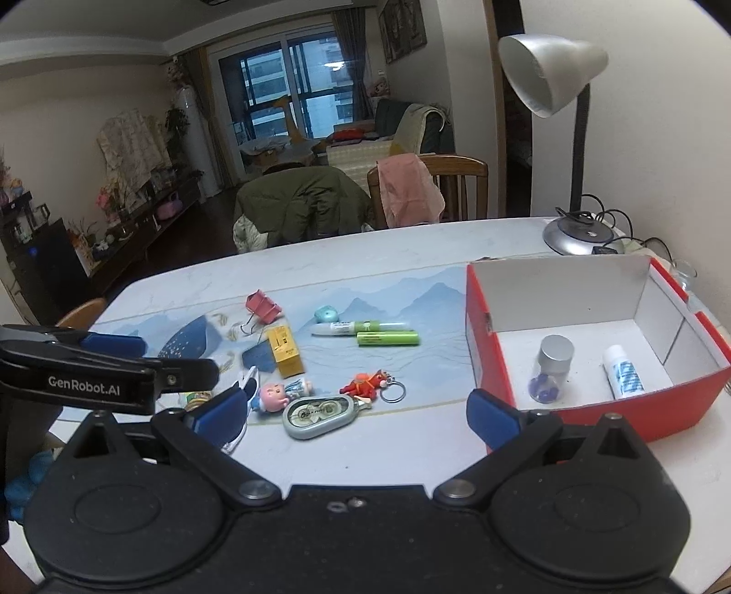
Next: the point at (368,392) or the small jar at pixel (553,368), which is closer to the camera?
The small jar at pixel (553,368)
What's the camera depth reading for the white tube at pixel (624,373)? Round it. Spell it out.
Thirty centimetres
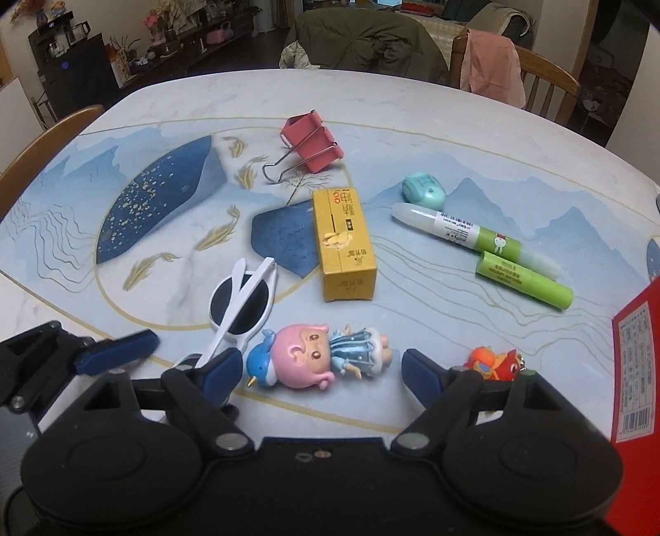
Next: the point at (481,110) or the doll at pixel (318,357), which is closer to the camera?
The doll at pixel (318,357)
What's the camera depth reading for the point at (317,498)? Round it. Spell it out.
Four centimetres
